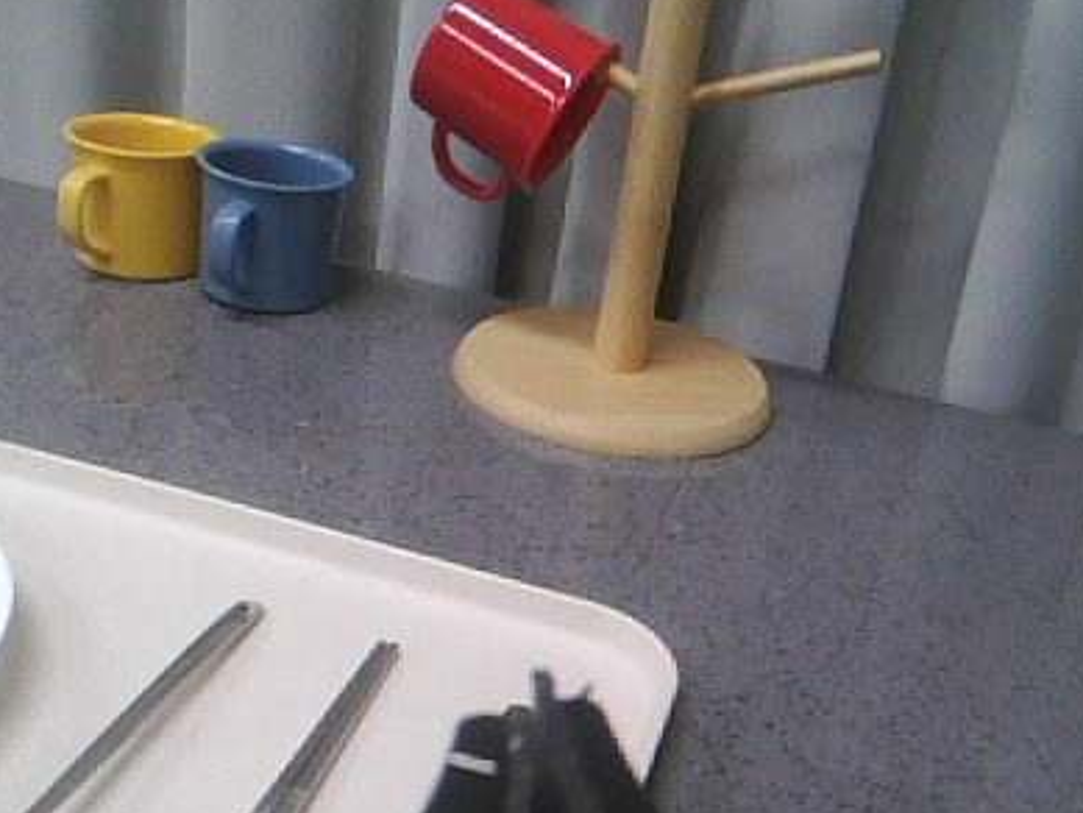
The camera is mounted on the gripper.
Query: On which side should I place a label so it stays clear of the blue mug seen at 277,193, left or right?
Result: Right.
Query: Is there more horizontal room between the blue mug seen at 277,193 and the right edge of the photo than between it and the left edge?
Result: Yes.
